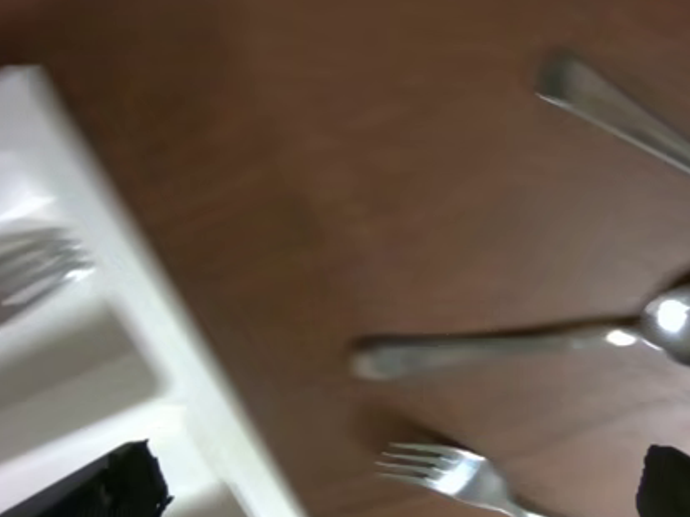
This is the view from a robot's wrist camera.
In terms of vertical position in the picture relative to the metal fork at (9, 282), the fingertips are further down.
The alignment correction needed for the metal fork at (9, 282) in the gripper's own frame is 163mm to the left and 26mm down.
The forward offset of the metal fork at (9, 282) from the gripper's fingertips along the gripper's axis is 130mm.
